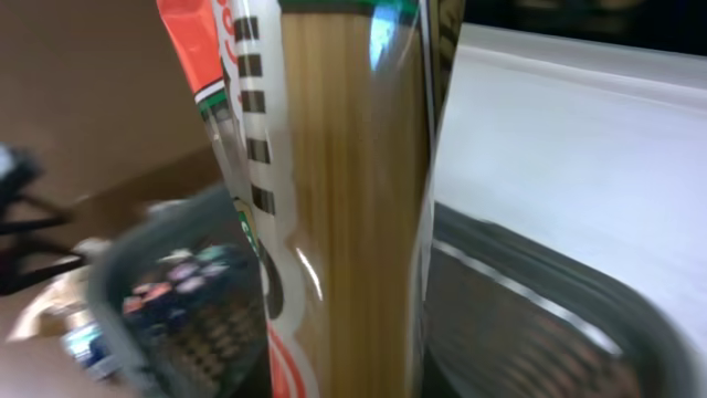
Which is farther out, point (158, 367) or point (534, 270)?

point (534, 270)

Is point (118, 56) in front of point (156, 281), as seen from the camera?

no

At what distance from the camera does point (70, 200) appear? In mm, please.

863 mm

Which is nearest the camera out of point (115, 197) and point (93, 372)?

point (93, 372)

